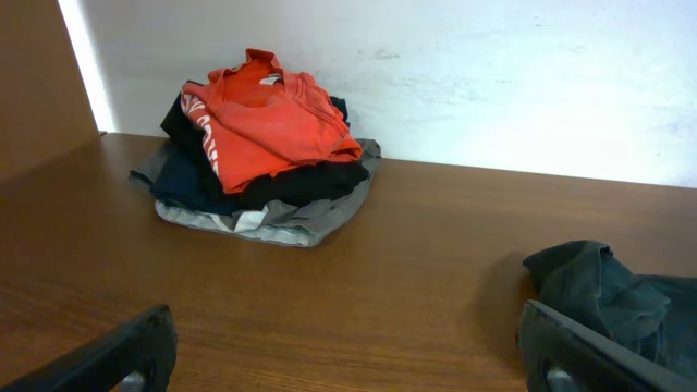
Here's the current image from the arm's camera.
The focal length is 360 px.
**Question:** Lateral offset direction of the red T-shirt seen at (272, 120) relative to the TCP: left or right?
**Answer:** Left

**Question:** How far in front of the end effector tip, along its axis, is the red T-shirt seen at (272, 120)?
**Answer:** 321 mm

